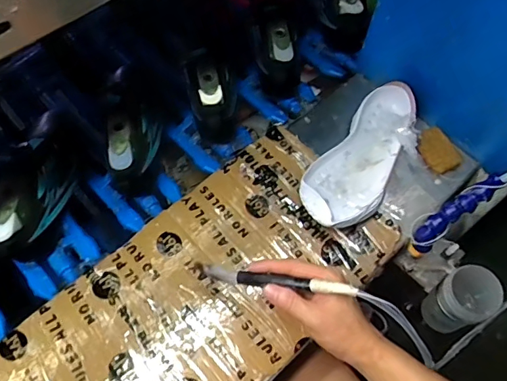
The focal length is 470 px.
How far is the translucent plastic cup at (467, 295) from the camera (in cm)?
68.0
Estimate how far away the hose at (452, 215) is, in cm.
56.2
